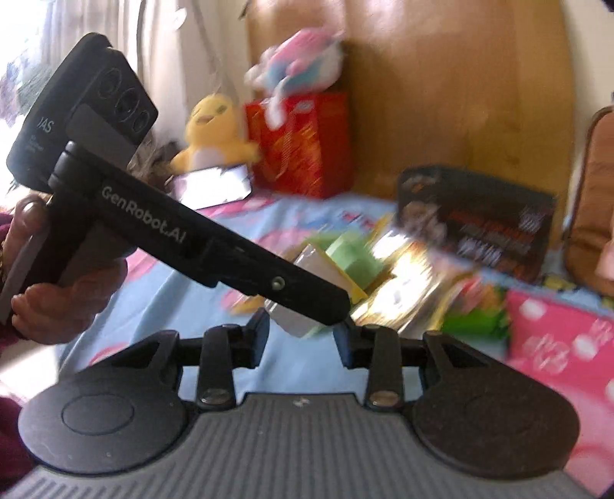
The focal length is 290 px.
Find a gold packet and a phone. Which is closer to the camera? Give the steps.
Gold packet: pixel (407, 284), depth ≈ 19.8 cm
Phone: pixel (215, 184), depth ≈ 54.3 cm
Depths: 19.8 < 54.3
Closer: gold packet
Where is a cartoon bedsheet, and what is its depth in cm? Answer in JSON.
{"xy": [161, 315], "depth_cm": 26.0}
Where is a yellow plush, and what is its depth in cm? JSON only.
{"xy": [211, 131], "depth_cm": 50.3}
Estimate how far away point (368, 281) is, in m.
0.210
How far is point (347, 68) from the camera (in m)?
0.482
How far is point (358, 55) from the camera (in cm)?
45.1
